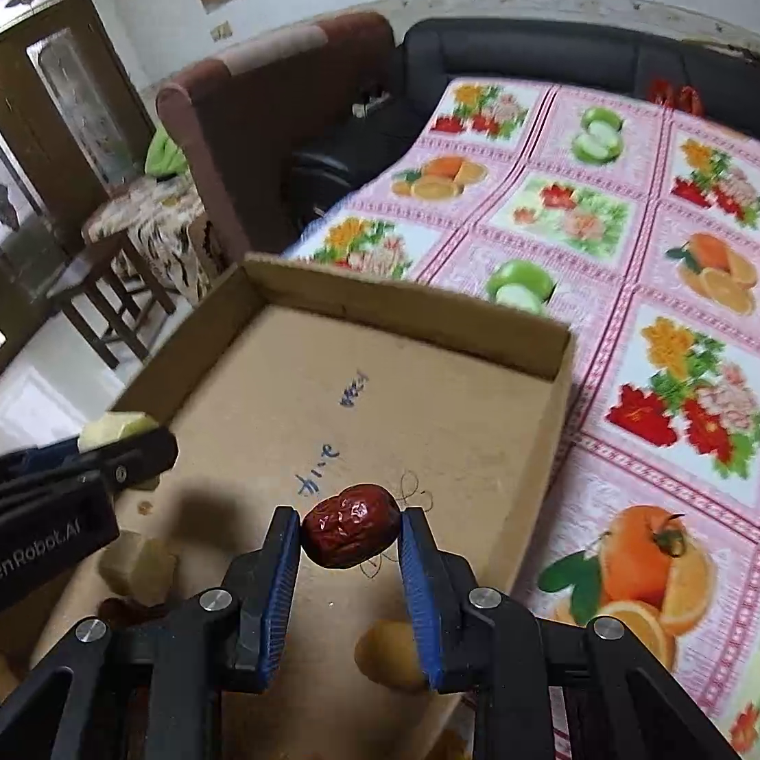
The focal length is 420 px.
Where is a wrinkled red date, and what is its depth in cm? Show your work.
Location: (348, 528)
Endpoints: (334, 496), (366, 558)
Size in pixels = √((366 − 334)² + (558 − 496)²) = 70 px
Actual size ≈ 2.1 cm
Depth = focal length × actual size ÷ size in pixels = 420 × 2.1 ÷ 70 = 12.6 cm
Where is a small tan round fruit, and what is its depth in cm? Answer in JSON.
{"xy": [386, 655], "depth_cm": 12.8}
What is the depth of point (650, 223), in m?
0.241
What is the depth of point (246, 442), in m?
0.218
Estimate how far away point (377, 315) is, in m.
0.234
